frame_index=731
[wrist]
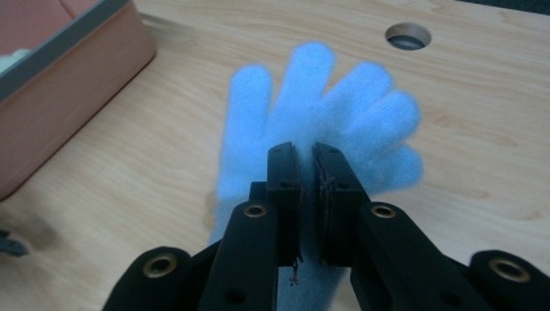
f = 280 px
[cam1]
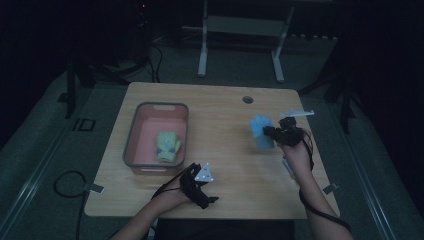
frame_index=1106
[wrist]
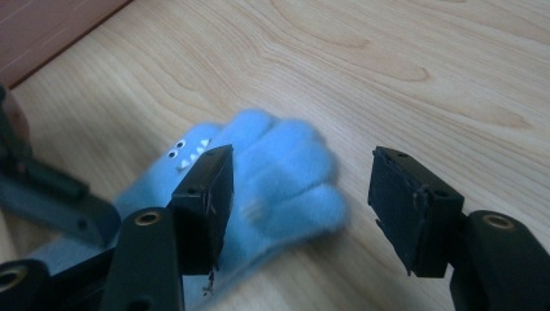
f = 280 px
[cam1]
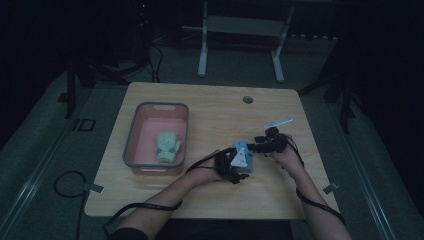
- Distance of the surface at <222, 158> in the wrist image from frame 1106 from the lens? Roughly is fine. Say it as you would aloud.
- Nine centimetres
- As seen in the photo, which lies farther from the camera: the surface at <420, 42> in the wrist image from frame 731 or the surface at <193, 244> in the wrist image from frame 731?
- The surface at <420, 42> in the wrist image from frame 731
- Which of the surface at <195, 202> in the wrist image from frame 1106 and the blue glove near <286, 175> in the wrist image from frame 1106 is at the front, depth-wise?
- The surface at <195, 202> in the wrist image from frame 1106
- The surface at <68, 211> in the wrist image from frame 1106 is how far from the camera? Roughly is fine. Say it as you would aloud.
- Ten centimetres
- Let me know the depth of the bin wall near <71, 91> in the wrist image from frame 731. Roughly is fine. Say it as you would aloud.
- Twenty-eight centimetres
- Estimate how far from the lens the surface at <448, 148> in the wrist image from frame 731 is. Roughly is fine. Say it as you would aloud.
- Twenty-four centimetres
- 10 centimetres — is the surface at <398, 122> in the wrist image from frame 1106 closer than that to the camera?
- No
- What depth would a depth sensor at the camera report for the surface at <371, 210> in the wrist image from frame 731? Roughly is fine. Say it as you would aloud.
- Seven centimetres
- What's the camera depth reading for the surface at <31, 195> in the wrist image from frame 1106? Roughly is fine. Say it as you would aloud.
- Nine centimetres
